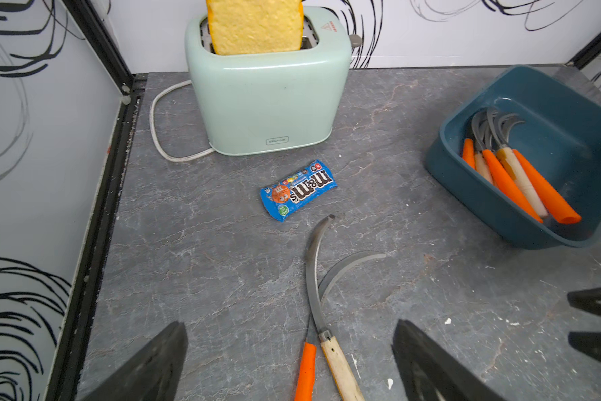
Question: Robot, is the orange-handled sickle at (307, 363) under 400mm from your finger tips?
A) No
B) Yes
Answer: B)

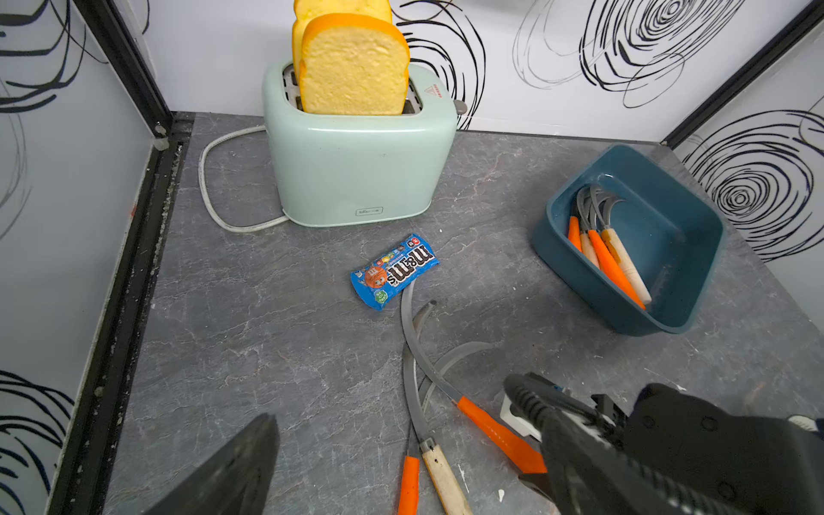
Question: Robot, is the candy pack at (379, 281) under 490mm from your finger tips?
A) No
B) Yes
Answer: B)

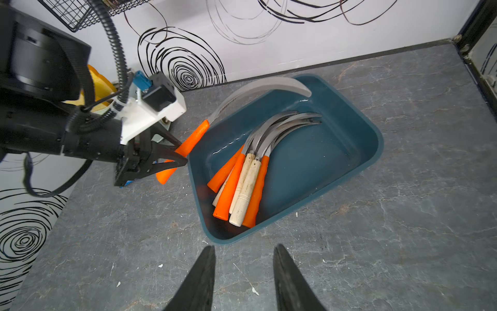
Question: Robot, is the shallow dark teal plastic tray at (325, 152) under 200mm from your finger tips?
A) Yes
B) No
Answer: B)

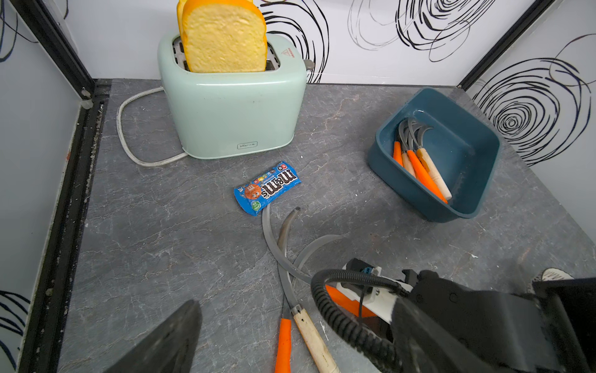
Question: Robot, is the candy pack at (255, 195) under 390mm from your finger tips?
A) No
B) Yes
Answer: B)

